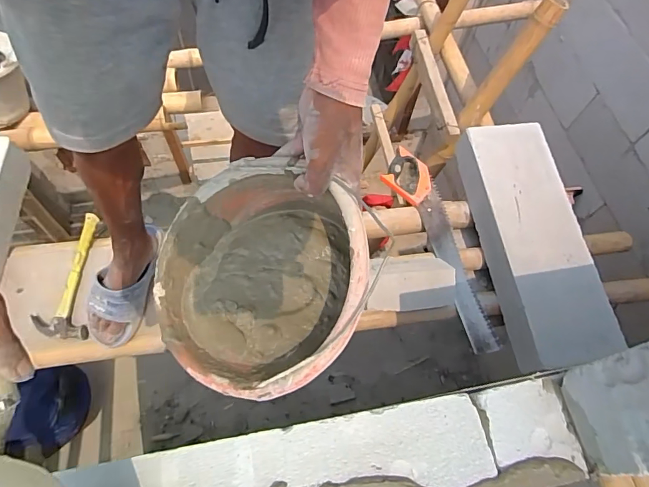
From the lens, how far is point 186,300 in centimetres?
49.6

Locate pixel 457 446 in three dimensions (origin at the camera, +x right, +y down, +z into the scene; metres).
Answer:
(0.131, 0.201, 0.423)

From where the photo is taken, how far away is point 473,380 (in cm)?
229.3

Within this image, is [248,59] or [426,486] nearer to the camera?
[426,486]

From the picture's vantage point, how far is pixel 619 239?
1058mm

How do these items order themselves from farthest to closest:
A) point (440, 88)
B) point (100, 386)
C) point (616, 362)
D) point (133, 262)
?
point (100, 386) > point (440, 88) > point (133, 262) > point (616, 362)

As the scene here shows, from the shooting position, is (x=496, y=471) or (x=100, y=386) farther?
(x=100, y=386)

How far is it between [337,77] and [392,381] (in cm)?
208.6

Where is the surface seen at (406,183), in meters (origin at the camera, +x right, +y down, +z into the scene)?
(0.209, -0.152, 1.091)

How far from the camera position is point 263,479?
1.312 feet

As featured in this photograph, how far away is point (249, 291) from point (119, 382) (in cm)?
225.9

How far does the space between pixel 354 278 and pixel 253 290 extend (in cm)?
16.6

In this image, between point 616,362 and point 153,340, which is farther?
point 153,340

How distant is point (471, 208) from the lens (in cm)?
105.4

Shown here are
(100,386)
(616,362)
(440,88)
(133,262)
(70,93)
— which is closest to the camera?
(616,362)

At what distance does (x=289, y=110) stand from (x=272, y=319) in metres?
0.260

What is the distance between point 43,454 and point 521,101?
259.8cm

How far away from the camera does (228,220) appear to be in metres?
0.523

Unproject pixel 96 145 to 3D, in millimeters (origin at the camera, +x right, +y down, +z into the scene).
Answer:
(-287, -123, 537)

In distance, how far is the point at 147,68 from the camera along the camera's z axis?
49.8 cm

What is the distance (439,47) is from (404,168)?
51.2 centimetres

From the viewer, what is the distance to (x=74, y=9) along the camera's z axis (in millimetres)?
412

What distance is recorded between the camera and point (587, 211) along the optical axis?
149.6 cm
